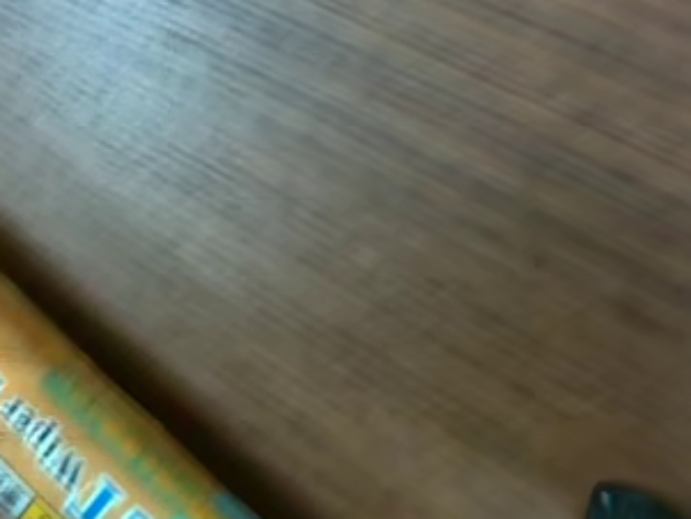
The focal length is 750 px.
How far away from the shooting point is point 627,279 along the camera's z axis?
10.3cm

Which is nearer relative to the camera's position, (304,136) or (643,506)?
(643,506)

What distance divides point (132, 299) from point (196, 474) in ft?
0.101

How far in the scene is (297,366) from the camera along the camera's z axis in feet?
0.372

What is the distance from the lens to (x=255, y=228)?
0.113 m

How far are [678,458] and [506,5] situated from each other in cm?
6.3

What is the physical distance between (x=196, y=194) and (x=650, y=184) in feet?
0.208

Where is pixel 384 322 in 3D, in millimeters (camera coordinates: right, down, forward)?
(5, 9, 110)

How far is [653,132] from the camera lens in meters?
0.101

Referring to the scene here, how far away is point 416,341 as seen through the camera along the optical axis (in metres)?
0.109

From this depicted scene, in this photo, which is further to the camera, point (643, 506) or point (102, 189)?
point (102, 189)

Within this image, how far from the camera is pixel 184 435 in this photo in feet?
0.387

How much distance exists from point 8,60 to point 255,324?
63 millimetres

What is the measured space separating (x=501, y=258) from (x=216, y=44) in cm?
5.3

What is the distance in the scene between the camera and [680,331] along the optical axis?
0.334 ft

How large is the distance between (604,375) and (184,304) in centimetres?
6.1

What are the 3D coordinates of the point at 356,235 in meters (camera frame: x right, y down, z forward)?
(0.001, -0.004, 0.110)

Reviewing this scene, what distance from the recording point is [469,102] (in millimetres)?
105

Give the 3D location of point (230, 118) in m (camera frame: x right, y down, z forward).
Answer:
(-0.018, -0.022, 0.113)

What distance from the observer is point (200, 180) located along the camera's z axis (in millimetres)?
115
